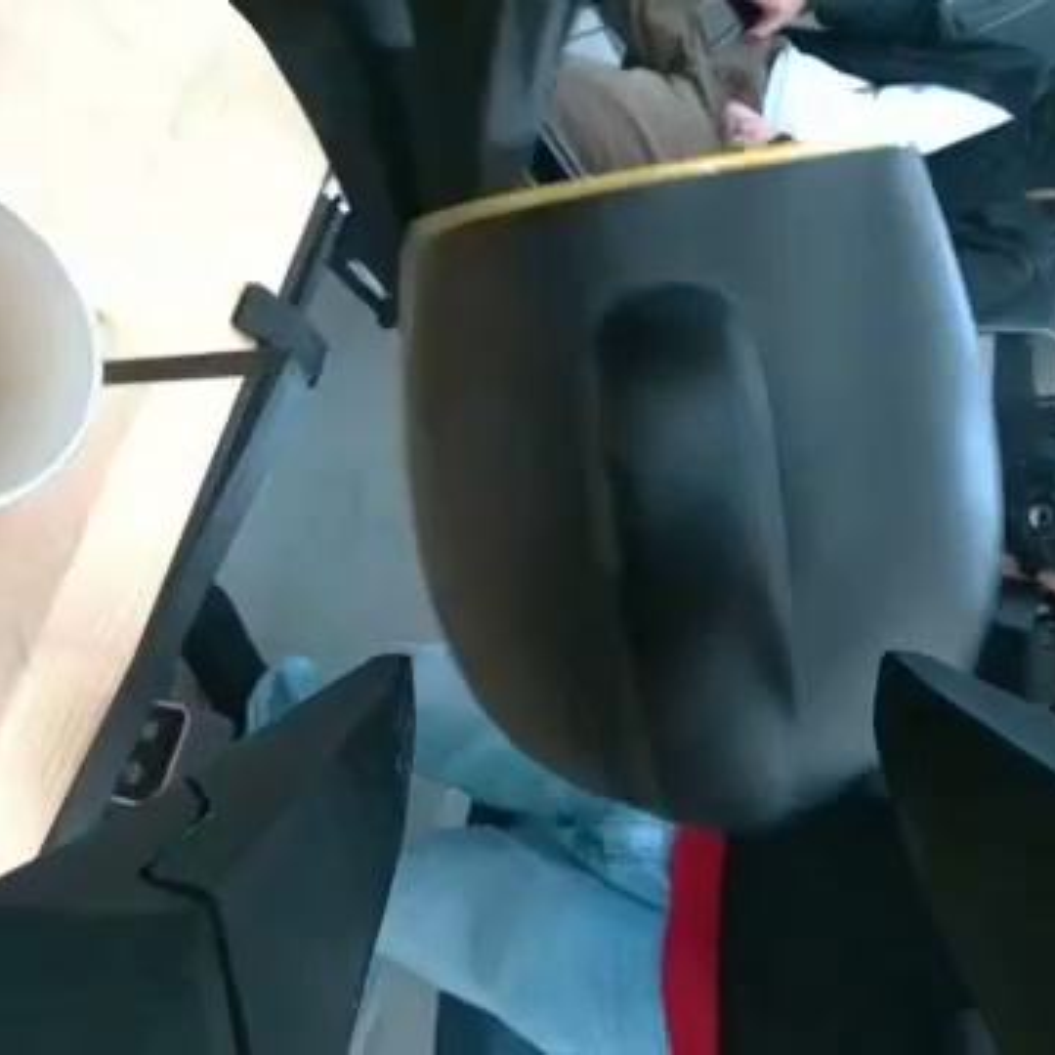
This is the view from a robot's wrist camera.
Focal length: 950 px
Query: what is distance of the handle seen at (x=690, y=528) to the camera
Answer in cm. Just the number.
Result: 12.7
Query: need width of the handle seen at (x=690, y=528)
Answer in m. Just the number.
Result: 0.023
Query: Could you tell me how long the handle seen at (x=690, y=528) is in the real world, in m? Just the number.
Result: 0.057
